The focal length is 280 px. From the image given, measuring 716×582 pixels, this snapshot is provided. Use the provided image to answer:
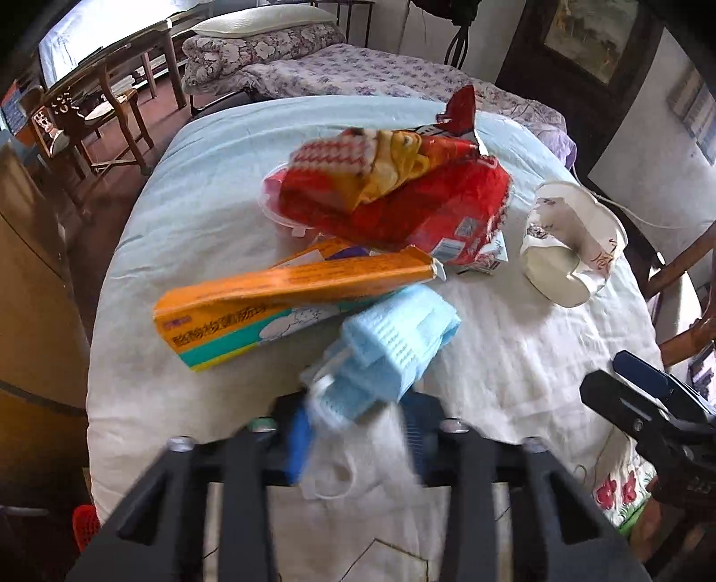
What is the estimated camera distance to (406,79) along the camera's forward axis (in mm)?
806

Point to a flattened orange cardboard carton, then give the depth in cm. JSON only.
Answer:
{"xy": [287, 291], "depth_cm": 9.0}

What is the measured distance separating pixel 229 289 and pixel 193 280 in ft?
0.24

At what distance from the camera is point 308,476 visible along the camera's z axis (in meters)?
0.10

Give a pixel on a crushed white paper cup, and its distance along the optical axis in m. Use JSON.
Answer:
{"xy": [568, 242], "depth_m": 0.143}

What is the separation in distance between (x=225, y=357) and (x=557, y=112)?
1.21 m

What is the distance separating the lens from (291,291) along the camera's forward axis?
90 mm

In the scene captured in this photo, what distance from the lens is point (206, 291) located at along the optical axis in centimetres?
8.3

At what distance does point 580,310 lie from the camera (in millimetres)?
152

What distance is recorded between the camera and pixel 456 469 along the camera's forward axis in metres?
0.06

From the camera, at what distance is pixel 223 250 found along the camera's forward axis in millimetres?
148

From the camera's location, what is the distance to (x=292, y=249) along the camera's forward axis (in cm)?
15.1

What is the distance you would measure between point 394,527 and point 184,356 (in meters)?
0.12

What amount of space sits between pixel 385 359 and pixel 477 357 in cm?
6.2

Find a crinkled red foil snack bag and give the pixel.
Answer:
(403, 193)

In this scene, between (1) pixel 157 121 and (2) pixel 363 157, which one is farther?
(1) pixel 157 121

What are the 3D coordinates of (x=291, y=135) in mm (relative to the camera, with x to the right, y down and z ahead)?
(-56, -145, 200)

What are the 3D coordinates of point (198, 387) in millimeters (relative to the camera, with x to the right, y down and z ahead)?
(-77, 40, 115)

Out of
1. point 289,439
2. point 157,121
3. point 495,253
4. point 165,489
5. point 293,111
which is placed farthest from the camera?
point 157,121

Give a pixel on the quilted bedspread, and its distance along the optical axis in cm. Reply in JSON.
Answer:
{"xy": [515, 340], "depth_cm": 13.7}

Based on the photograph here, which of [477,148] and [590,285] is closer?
[477,148]
